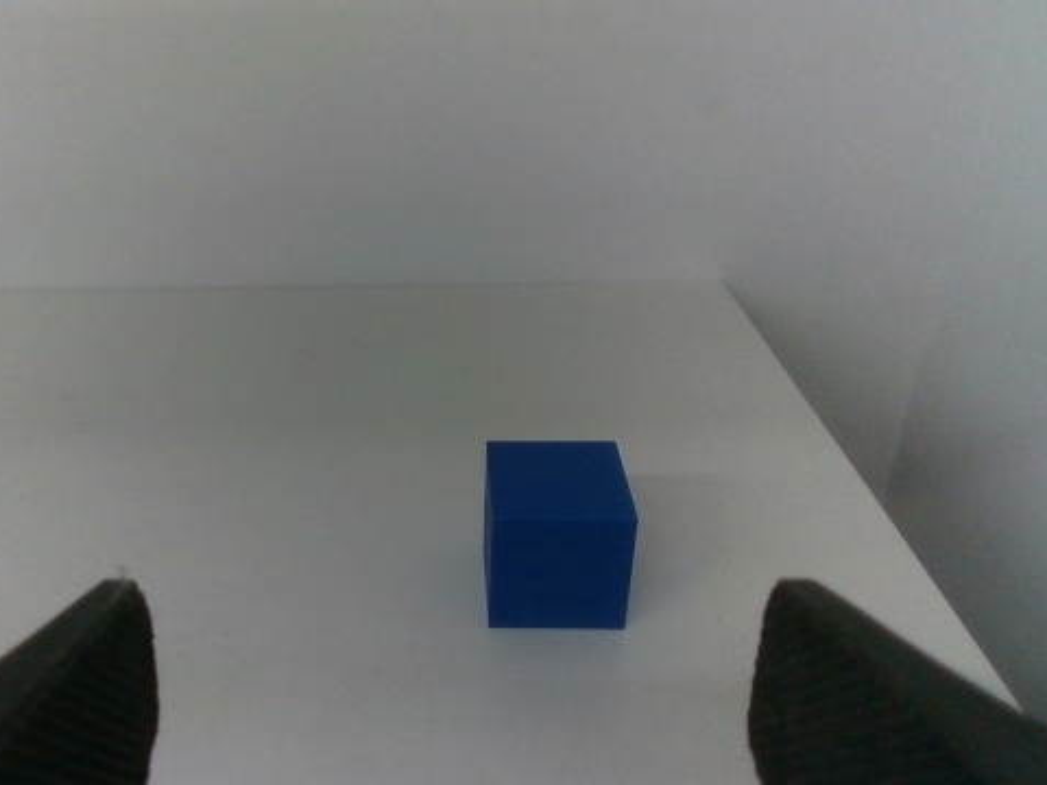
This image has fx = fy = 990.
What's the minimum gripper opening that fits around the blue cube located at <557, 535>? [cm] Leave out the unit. 5.0
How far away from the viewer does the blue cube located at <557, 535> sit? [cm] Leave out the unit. 33.3
